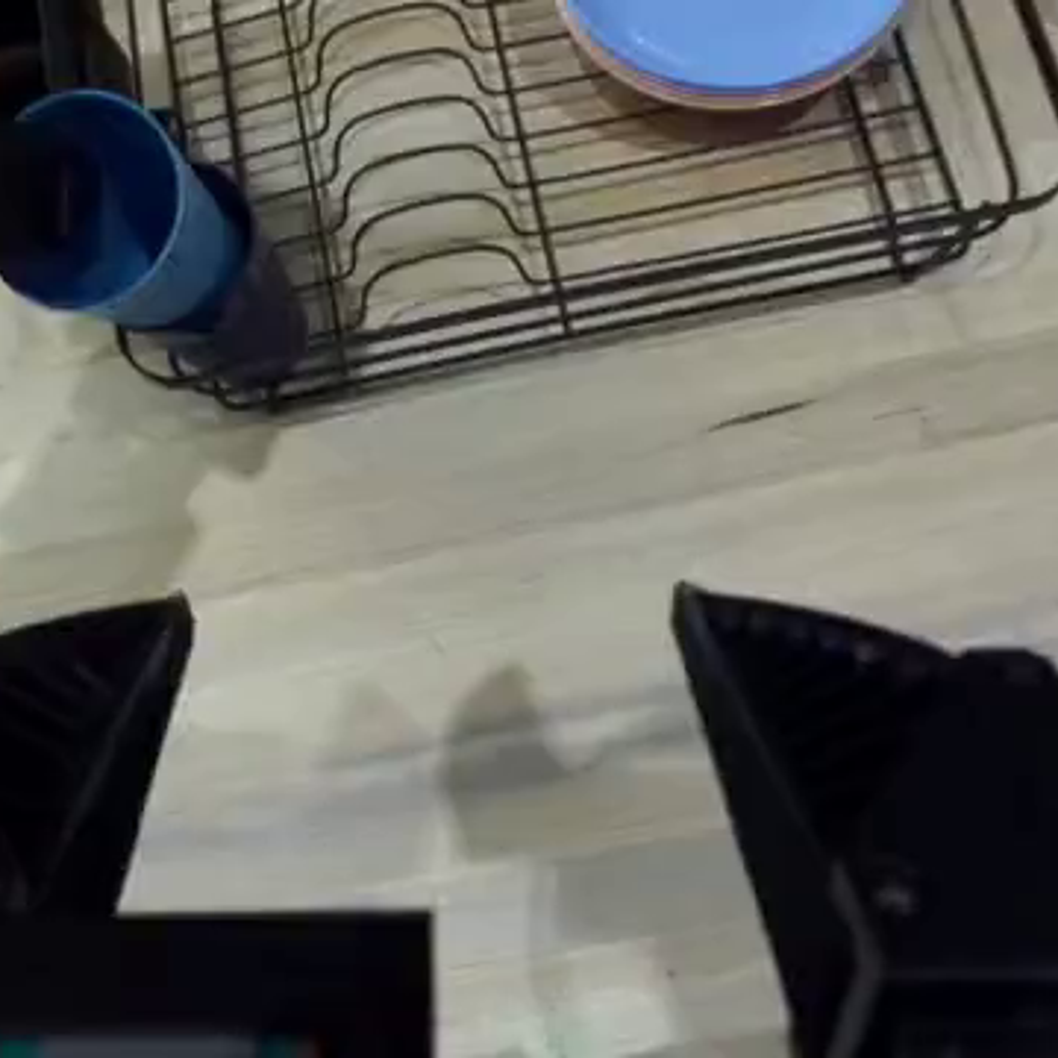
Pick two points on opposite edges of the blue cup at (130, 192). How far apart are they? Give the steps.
True size ≈ 7.3 cm
Edge pixels: (112, 322), (142, 109)
Apparent size = √((142 − 112)² + (322 − 109)²) = 215 px
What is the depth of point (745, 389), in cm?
51.5
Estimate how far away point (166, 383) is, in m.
0.531
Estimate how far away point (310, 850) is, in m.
0.489
